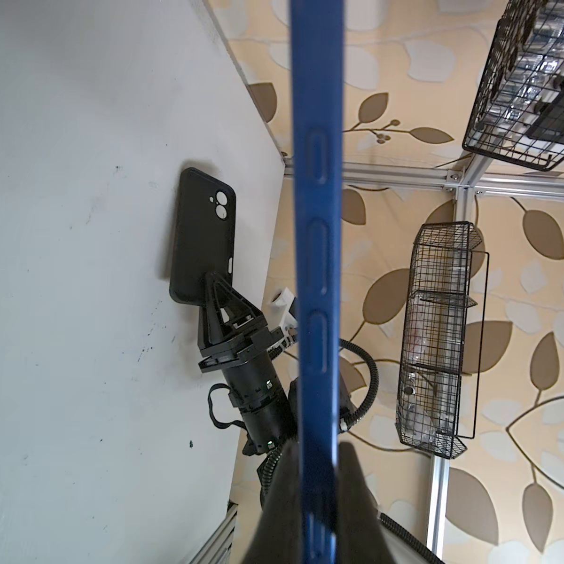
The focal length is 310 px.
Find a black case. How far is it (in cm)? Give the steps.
Location: (203, 233)
Edge pixels: (198, 305), (209, 176)
Size in pixels = sqrt((209 - 198)**2 + (305 - 176)**2) = 129 px
Real size ~ 15.7 cm
Depth = focal length * real size / size in pixels = 310 * 15.7 / 129 = 37.7 cm
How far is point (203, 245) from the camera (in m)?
0.403
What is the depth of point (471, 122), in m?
0.315
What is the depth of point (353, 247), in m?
0.740
